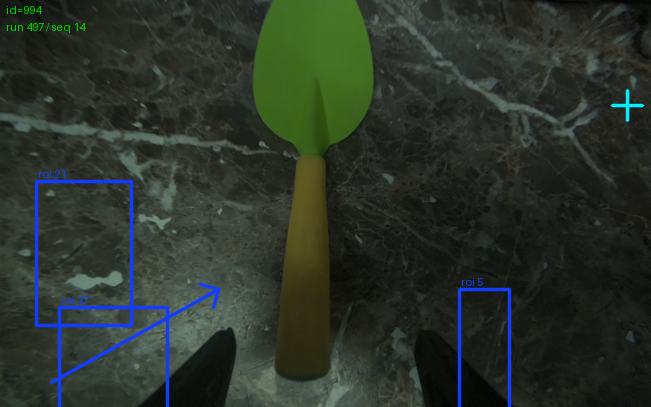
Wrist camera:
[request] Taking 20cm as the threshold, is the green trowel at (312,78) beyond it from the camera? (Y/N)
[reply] N
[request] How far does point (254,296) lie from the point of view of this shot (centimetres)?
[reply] Point (254,296) sits about 13.5cm away.
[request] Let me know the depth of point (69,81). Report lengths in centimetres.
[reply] Depth: 13.9cm.
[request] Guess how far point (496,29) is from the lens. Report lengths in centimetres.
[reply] 15.5cm or so.
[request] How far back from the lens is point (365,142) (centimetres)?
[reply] Approximately 14.5cm.
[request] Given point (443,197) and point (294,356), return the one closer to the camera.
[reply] It looks like point (294,356) is nearer.
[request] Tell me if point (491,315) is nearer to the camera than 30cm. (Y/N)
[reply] Y
